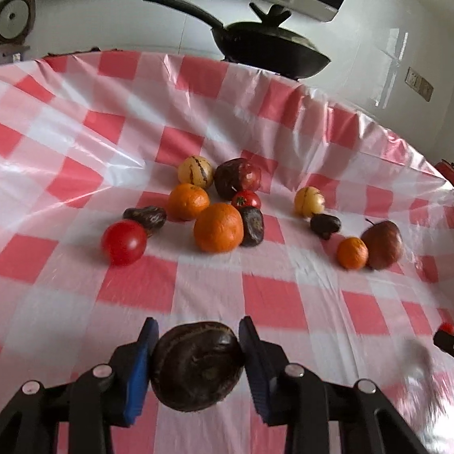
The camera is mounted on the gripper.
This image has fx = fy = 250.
Compared with the red tomato at (123, 240), does the dark brown wrinkled fruit at (195, 360) have more room between it and the photo's top edge?
yes
A curtain is lowered over the photo from its top edge. Which of the red tomato at (123, 240) or the dark brown wrinkled fruit at (195, 360) gets covered first?
the red tomato
Would the dark brown wrinkled fruit at (195, 360) need a longer hook than the red tomato at (123, 240) to pull it in to the camera?
no
Would the left-right distance between the dark brown wrinkled fruit at (195, 360) and the red tomato at (123, 240) start shrinking if the dark brown wrinkled fruit at (195, 360) rolled toward the right of the picture?
no
From the viewpoint of someone looking back toward the camera, is the dark brown wrinkled fruit at (195, 360) right of the red tomato at (123, 240)?
no
